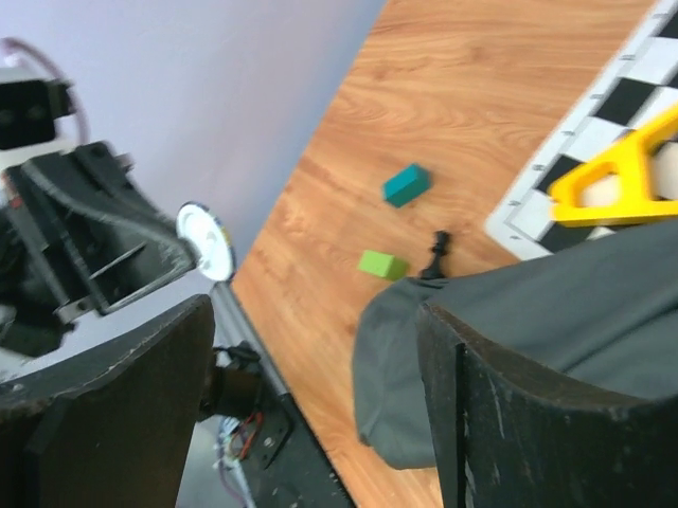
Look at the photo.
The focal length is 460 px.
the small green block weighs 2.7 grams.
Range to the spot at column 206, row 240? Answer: ~219 mm
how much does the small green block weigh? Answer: 2.7 grams
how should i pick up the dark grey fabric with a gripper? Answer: pinch a fold or a loose edge and lift it slowly so it doesn't drag other things along.
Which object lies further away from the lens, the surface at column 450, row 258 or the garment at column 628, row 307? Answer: the surface at column 450, row 258
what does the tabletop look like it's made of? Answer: wood, or a wood-look laminate
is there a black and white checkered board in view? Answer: yes, part of one is at the right side of the photo.
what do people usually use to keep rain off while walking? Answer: an umbrella
